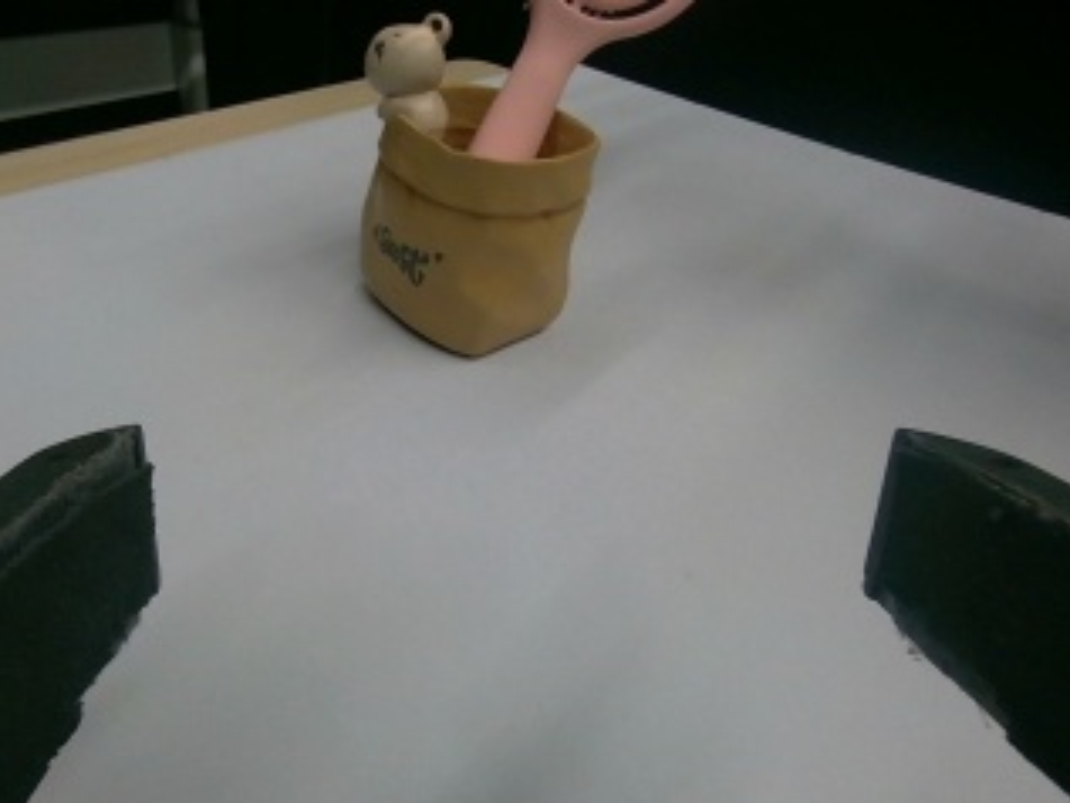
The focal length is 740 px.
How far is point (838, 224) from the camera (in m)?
0.426
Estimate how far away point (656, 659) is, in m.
0.189
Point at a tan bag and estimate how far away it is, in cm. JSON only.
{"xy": [467, 217], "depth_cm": 24.2}
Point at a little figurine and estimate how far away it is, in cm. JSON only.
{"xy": [406, 45], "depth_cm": 24.1}
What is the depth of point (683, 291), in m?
0.343
